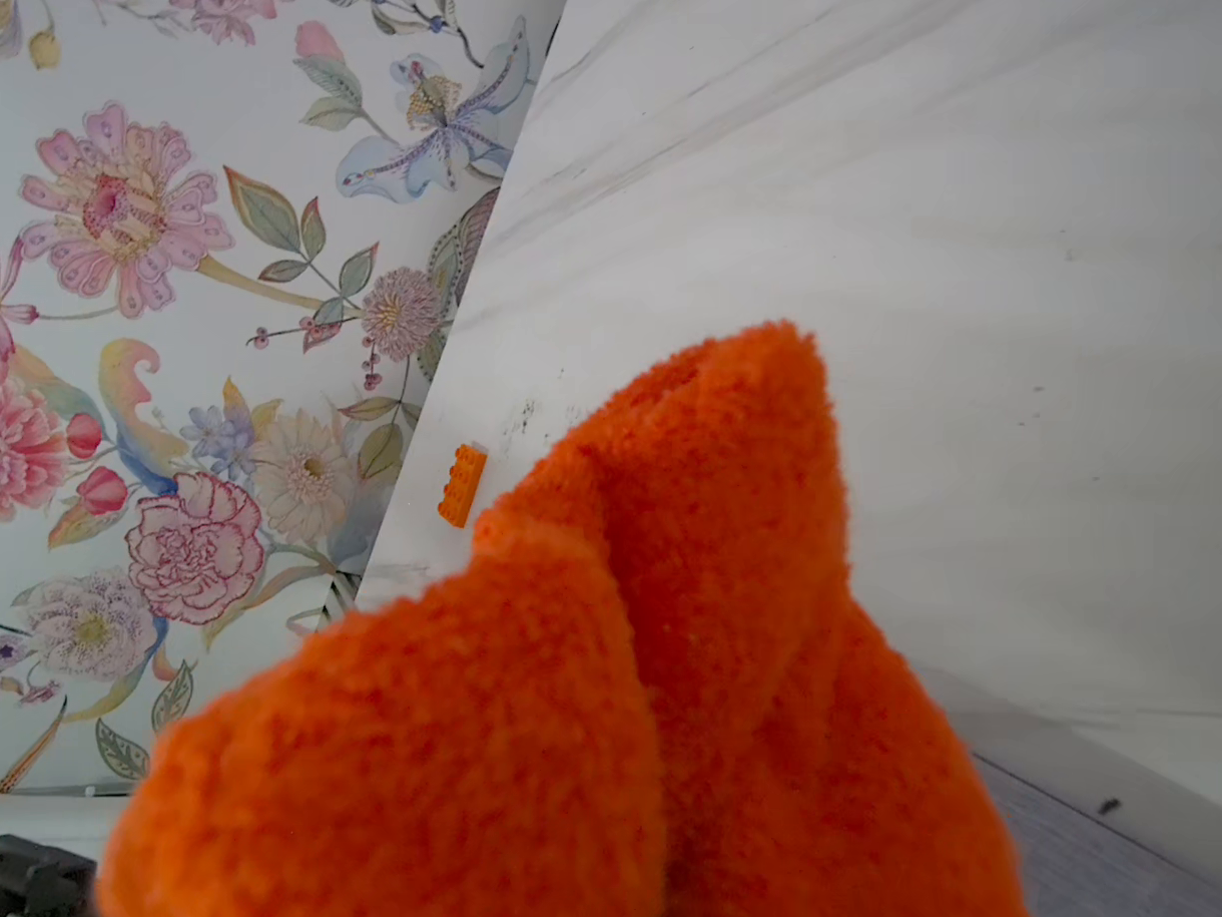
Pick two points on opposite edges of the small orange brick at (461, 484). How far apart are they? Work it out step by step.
Physical size ≈ 6.7 cm
Edge pixels: (449, 522), (474, 447)
Apparent size = √((474 - 449)² + (522 - 447)²) = 79 px
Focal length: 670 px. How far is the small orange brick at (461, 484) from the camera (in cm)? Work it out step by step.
Distance = focal length × physical size / apparent size = 670 × 6.7 / 79 = 56.8 cm
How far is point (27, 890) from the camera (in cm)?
22.4
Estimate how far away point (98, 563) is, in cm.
65.6
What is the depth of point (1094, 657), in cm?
24.3
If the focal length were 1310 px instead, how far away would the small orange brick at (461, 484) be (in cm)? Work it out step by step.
Distance = focal length × physical size / apparent size = 1310 × 6.7 / 79 = 111.1 cm
